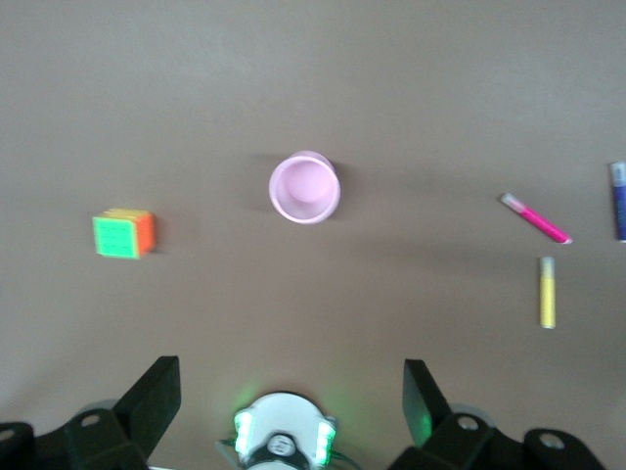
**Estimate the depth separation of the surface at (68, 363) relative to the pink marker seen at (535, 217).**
About 13.5 cm further away.

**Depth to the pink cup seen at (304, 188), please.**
About 59.0 cm from the camera.

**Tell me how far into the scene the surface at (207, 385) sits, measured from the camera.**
The camera is 73.1 cm from the surface at (207, 385).

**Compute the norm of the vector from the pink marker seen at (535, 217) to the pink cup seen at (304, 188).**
It comes to 36.6 cm.

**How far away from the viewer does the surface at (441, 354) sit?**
Roughly 68.9 cm.

